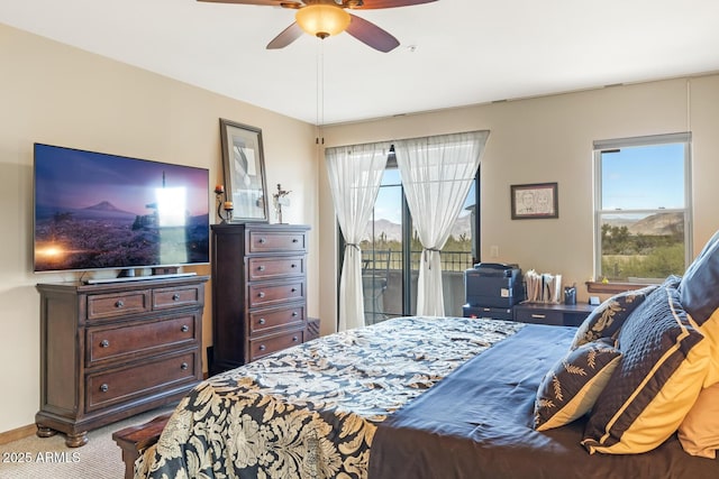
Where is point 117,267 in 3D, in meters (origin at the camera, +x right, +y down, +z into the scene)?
(-1.71, 0.20, 3.42)

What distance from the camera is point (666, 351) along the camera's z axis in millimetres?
1276

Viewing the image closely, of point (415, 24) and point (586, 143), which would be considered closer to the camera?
point (415, 24)

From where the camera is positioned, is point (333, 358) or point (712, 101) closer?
point (333, 358)

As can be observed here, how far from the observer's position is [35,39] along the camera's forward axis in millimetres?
3229

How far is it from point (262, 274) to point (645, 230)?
11.2ft

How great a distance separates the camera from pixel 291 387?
1812mm

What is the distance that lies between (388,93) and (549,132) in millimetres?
1566

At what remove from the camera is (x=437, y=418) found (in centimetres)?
152

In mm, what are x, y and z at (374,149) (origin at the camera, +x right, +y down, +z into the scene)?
(171, -1015, 5477)

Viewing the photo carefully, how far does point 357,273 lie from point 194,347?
226 centimetres

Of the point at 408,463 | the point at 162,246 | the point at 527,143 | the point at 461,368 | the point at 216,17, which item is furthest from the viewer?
the point at 527,143

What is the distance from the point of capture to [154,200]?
3.70 metres

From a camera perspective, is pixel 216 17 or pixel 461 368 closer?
pixel 461 368

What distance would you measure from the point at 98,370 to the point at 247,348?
50.9 inches

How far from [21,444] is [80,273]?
3.69 feet

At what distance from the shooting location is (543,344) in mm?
2512

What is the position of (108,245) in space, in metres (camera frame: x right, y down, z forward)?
(-1.75, 0.04, 3.38)

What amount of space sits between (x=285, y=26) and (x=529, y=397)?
2.64m

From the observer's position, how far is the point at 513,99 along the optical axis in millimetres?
4703

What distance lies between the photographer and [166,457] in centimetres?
168

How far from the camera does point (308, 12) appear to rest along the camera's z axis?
2.32 m

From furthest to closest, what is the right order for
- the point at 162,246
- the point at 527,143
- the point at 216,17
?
1. the point at 527,143
2. the point at 162,246
3. the point at 216,17
